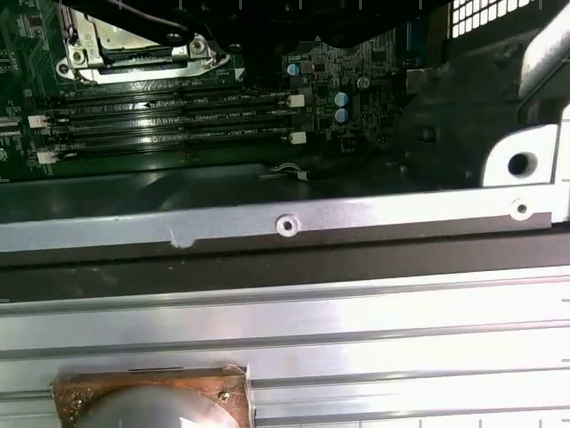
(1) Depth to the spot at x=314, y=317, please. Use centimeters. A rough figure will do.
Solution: About 27 cm from the camera.
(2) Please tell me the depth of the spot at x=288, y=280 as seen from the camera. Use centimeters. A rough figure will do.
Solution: The camera is 8 cm from the spot at x=288, y=280.
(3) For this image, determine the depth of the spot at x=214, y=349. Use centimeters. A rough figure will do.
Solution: The depth is 28 cm.
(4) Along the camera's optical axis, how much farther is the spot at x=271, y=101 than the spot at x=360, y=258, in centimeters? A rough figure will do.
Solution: My estimate is 13 cm.
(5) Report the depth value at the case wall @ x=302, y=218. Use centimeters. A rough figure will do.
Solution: Looks like 8 cm.
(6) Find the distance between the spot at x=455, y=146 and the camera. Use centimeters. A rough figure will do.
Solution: Roughly 11 cm from the viewpoint.
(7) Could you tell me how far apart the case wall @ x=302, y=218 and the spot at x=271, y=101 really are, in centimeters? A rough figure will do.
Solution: About 15 cm apart.
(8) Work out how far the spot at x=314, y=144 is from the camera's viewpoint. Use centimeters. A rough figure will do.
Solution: About 22 cm from the camera.
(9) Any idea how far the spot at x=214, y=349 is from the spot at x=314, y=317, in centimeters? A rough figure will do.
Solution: That's roughly 8 cm.
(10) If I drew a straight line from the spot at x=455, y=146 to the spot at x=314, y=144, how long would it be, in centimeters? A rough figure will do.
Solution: Close to 11 cm.
